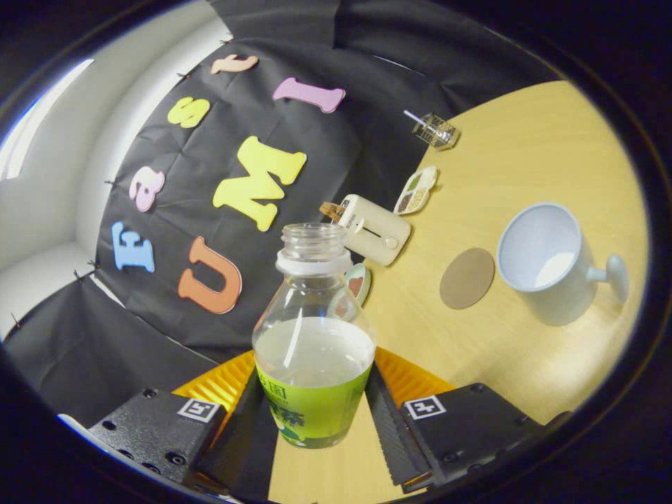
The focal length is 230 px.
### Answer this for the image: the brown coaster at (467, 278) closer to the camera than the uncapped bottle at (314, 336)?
no

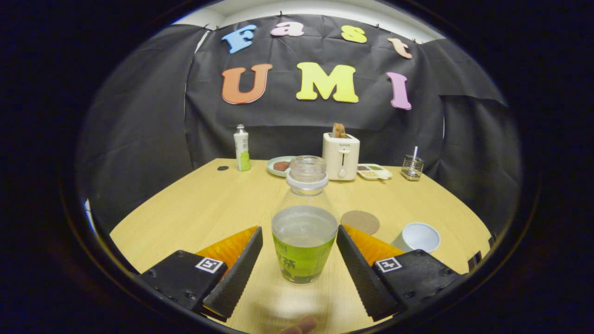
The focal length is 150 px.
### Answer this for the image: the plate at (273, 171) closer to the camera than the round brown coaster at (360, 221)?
no

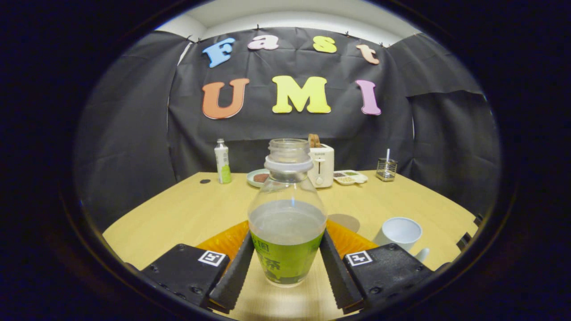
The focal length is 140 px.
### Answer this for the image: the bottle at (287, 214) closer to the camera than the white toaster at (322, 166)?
yes

